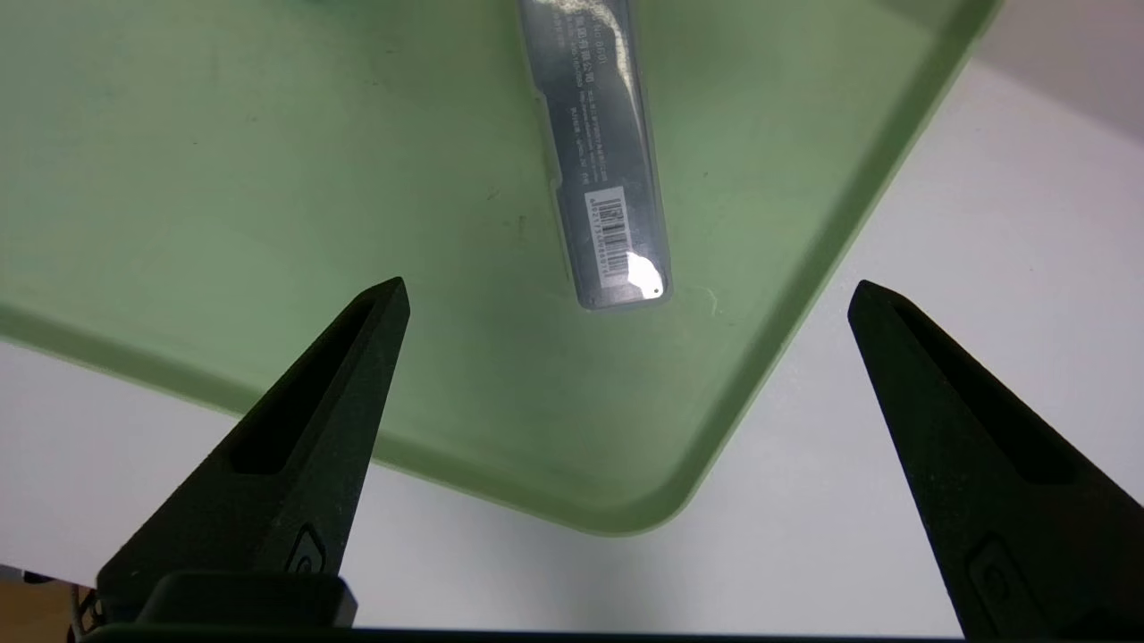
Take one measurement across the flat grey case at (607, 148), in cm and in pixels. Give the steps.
Physical size ≈ 3.1 cm
Opposite edges: (553, 156), (649, 142)
Apparent size = √((649 − 553)² + (156 − 142)²) = 97 px
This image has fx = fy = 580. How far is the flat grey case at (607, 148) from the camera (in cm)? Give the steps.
Distance = focal length × physical size ÷ apparent size = 580 × 3.1 ÷ 97 = 18.5 cm
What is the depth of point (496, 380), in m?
0.237
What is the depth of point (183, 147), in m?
0.199
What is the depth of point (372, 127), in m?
0.197
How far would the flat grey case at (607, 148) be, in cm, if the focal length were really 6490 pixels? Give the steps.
Distance = focal length × physical size ÷ apparent size = 6490 × 3.1 ÷ 97 = 207.4 cm
